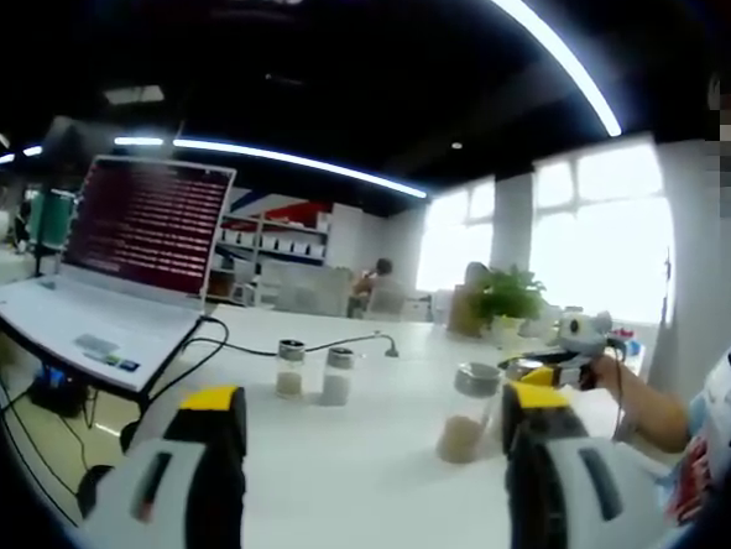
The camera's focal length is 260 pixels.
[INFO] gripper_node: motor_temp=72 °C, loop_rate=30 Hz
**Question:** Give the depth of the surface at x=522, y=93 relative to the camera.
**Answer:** Roughly 5.1 feet from the viewpoint.

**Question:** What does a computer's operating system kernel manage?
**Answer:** Hardware resources and running processes

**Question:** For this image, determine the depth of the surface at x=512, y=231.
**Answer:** 9.1 feet.

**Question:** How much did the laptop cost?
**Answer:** Can't tell from the photo.

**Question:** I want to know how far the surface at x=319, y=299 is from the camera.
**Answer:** Close to 5.6 feet.

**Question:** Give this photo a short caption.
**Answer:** Gripper over a white office table

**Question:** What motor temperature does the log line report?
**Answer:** The log line reports a motor temperature of 72 °C.

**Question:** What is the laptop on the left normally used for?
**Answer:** Running programs and typing

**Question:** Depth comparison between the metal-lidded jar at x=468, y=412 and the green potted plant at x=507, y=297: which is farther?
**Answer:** The green potted plant lies farther out.

